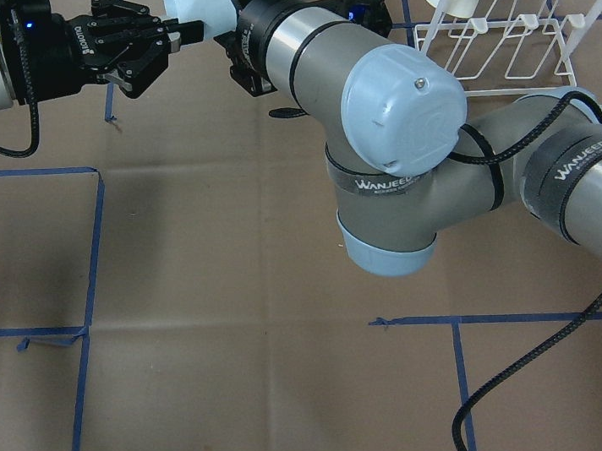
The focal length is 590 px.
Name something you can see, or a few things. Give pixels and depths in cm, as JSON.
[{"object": "white wire cup rack", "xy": [525, 37], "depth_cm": 94.9}]
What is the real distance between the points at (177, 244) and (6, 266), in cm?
24.5
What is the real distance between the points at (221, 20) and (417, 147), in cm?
28.8
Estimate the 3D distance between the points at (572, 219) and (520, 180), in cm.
5.1
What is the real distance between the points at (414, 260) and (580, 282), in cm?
43.9
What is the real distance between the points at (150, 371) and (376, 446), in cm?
29.9
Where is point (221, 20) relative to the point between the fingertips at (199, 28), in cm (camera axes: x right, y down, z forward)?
2.1, -0.9, 0.7
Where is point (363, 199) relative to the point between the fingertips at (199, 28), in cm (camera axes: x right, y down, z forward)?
13.3, 16.2, -15.2
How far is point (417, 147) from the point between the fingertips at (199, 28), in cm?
28.9
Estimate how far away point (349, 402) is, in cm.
74.0
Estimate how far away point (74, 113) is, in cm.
94.2
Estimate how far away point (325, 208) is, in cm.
85.0
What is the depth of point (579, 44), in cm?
93.0
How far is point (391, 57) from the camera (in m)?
0.37
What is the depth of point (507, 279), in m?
0.80
